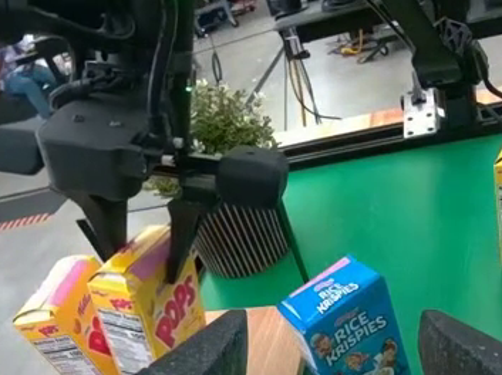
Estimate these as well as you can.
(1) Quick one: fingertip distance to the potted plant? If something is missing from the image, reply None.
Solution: approximately 44.9 cm
